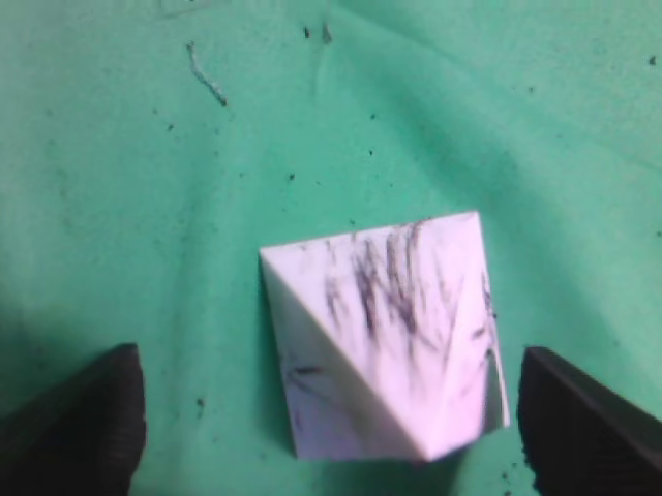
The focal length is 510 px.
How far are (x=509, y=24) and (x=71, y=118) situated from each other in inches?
5.18

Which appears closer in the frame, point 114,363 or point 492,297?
point 114,363

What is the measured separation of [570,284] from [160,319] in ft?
0.41

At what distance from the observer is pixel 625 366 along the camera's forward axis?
160 millimetres

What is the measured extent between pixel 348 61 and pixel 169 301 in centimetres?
8.9

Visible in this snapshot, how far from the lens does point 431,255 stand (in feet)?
0.44

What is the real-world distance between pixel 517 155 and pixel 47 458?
138 millimetres

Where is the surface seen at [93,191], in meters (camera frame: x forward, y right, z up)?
(0.149, -0.070, 0.011)

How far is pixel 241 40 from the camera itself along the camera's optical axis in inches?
5.87

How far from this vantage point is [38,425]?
0.264ft

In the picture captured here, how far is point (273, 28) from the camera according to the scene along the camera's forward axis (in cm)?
14.9

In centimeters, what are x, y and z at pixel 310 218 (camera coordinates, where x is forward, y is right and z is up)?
(15.1, -0.7, 0.3)

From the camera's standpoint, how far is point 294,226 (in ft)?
0.50

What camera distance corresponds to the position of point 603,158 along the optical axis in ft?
0.51

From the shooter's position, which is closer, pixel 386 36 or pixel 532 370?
pixel 532 370

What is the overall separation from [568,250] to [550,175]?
24 millimetres

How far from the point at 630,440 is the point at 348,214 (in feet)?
0.30

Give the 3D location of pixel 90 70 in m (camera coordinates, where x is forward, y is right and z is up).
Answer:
(0.148, -0.070, 0.046)

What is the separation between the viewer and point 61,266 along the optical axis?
0.15 m

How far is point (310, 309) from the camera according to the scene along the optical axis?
13.3 centimetres

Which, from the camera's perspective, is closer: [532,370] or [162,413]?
[532,370]
